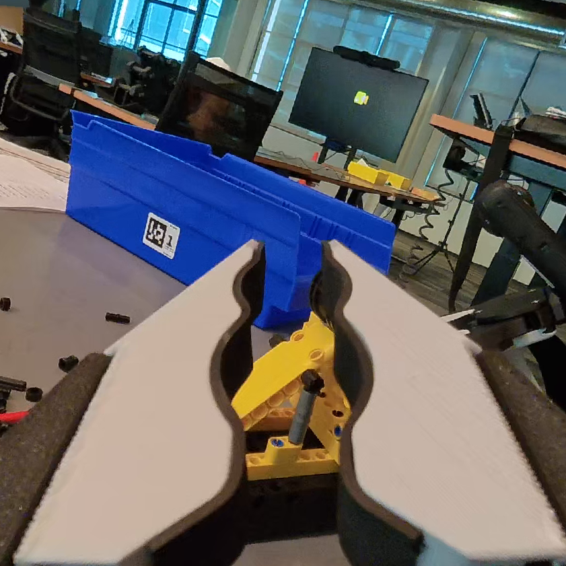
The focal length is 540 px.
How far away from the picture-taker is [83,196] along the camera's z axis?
1.793 ft

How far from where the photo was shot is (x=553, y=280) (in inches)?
13.53

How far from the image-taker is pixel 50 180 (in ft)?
2.22

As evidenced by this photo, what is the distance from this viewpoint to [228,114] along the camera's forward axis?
2.21 m

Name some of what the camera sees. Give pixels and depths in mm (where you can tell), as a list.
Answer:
- grey table [58, 285]: 401 mm
- yellow brick assembly [292, 414]

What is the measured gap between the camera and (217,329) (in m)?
0.10

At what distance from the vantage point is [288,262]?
1.385ft
